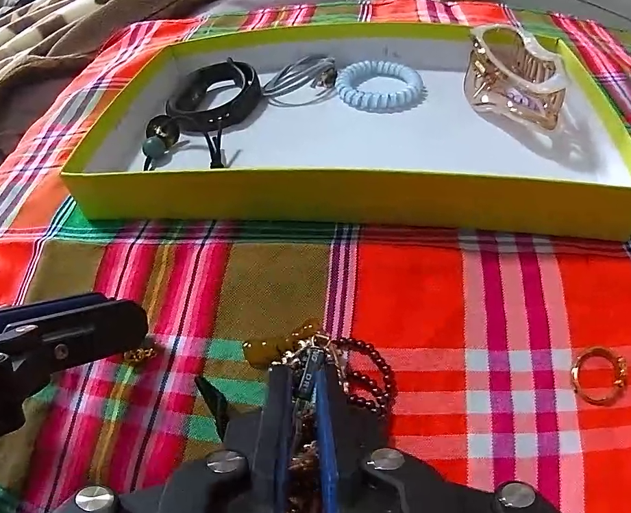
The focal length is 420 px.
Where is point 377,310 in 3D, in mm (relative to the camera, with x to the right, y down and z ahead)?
(23, 20, 152)

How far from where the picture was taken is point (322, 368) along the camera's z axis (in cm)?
11.4

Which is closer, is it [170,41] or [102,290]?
[102,290]

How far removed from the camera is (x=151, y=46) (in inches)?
13.30

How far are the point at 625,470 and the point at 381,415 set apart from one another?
0.302 feet

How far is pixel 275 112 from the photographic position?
23.7 cm

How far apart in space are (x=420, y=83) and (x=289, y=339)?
17.2cm

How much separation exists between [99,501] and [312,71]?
253mm

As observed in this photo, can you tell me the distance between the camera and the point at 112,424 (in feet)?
0.443

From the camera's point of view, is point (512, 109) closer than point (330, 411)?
No

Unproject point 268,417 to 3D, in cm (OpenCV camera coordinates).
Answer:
(-1.0, 3.6, 9.0)

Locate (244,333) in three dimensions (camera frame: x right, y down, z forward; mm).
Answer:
(-26, 29, 153)

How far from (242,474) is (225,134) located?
0.647 feet

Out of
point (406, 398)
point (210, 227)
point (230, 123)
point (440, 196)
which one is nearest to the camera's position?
point (406, 398)

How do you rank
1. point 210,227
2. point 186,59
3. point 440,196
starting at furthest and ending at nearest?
point 186,59 > point 210,227 > point 440,196

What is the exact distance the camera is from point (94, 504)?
0.191 feet

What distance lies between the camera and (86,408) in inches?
5.51

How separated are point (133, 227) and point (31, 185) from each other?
0.383ft

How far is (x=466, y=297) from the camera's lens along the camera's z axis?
0.151m

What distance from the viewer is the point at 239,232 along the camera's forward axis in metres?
0.185

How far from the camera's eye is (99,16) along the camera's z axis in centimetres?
45.0

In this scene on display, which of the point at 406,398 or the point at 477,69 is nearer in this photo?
the point at 406,398

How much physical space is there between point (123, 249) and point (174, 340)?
58mm
